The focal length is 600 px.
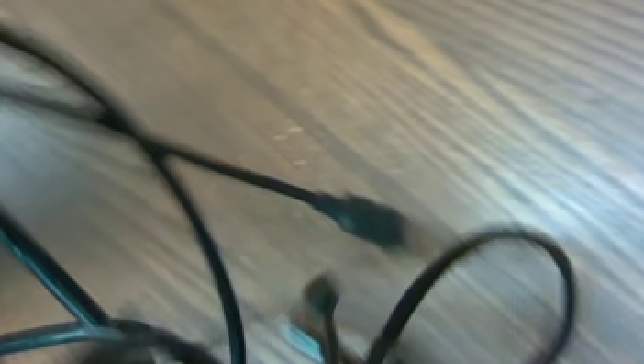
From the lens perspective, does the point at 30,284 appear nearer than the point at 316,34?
No

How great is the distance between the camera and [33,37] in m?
0.447

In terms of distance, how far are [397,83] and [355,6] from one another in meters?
0.055

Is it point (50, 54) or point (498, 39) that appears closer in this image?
point (498, 39)

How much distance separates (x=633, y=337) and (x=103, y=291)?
30.0cm

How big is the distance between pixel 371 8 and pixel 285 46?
0.056 m

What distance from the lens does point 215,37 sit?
1.235 feet

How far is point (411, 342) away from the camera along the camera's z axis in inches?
12.05

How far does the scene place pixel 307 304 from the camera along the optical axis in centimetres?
33.0

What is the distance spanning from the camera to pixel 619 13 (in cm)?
28.9

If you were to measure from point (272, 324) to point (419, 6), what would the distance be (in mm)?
193

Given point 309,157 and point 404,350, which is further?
point 309,157

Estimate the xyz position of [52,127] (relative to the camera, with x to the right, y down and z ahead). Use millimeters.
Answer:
(-201, -40, 424)

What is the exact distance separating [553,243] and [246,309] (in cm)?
16.6

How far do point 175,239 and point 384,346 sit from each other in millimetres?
144

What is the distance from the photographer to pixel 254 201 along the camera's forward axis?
1.149 feet

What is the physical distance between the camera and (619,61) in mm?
286

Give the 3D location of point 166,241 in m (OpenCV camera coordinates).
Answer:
(-0.099, 0.038, 0.371)

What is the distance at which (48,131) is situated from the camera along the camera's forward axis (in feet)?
1.397

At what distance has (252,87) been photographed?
0.361 meters

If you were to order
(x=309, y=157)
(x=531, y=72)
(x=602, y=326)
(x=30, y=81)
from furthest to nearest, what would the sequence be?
(x=30, y=81)
(x=309, y=157)
(x=531, y=72)
(x=602, y=326)

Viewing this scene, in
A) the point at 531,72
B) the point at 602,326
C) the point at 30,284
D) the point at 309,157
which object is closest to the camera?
the point at 602,326

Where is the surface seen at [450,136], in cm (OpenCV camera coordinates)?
(6.4, -2.3, 31.1)
